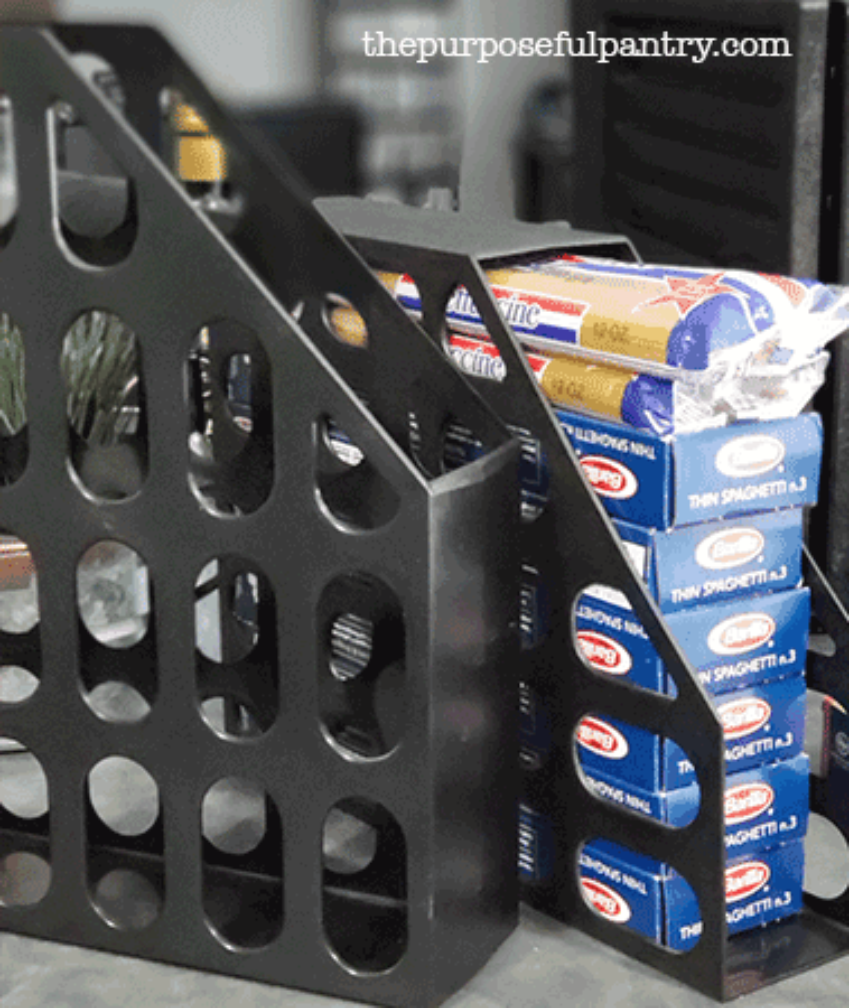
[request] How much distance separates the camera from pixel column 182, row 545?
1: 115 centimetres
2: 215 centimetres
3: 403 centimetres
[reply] 1
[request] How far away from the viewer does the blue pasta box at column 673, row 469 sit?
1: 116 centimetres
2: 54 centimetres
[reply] 1
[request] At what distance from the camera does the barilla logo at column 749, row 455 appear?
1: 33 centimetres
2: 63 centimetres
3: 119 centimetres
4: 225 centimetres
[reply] 3
